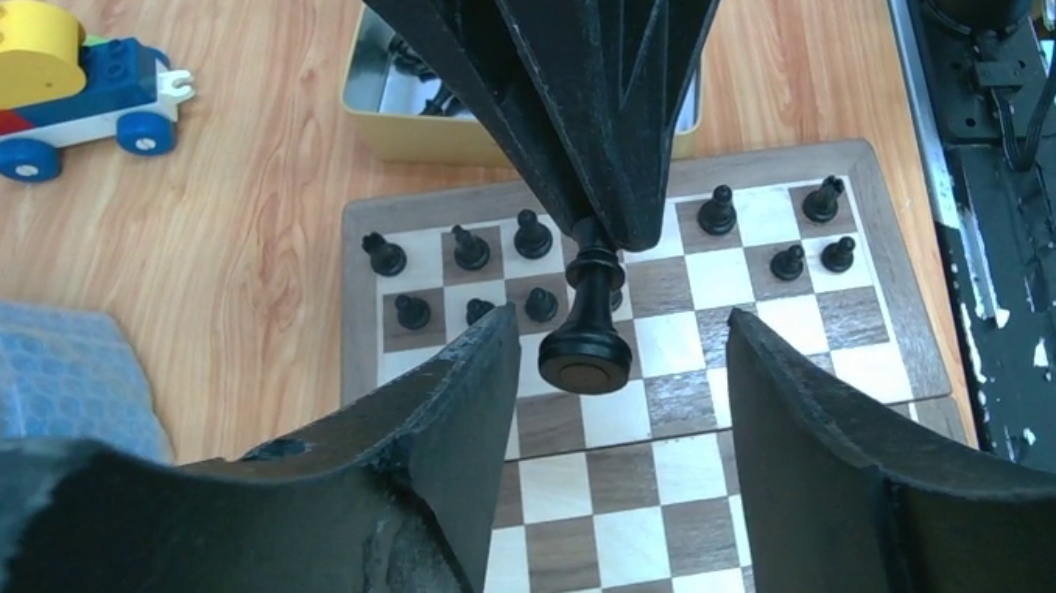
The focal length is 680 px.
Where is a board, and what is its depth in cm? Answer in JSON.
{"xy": [619, 526], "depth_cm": 29.8}
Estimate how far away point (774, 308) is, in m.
0.336
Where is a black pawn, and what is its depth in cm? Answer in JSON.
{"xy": [385, 252], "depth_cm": 32.9}
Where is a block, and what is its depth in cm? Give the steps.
Location: (17, 35)
Edge pixels: (21, 0), (21, 106)
Apparent size = 106 - 0 = 106 px
Physical size ≈ 5.4 cm
Distance from the camera = focal length * physical size / apparent size = 680 * 5.4 / 106 = 34.6 cm
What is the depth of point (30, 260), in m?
0.369
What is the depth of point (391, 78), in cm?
41.4
